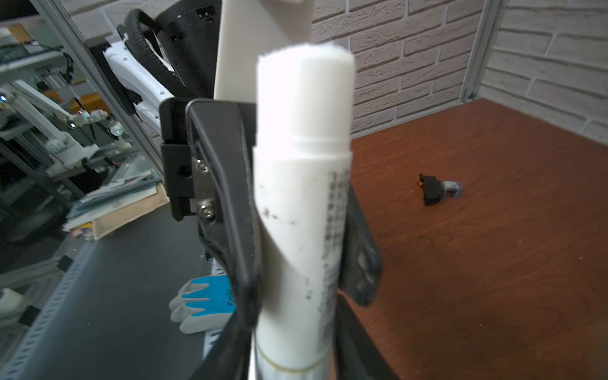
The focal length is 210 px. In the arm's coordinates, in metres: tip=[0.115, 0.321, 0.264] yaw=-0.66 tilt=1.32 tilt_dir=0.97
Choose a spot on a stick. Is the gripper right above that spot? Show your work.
Stick: at (303, 165)
Going straight down, the gripper lands: below the picture
Error right in the picture ≈ 0.020 m
Error up in the picture ≈ -0.002 m
Picture right, in the arm's axes = (cos(yaw), sin(yaw)) = (cos(-0.66), sin(-0.66)) = (0.790, -0.613)
Picture up, in the arm's axes = (-sin(yaw), cos(yaw)) = (0.613, 0.790)
Move = error right × picture right + error up × picture up = 0.020 × (0.790, -0.613) + (-0.002) × (0.613, 0.790) = (0.015, -0.014) m
New position = tip + move = (0.115, 0.321) + (0.015, -0.014) = (0.130, 0.307) m
Length of the move = √(0.015² + (-0.014)²) = 0.021 m
Lined up (within 0.02 m)? 0.021 ≥ 0.02, so no
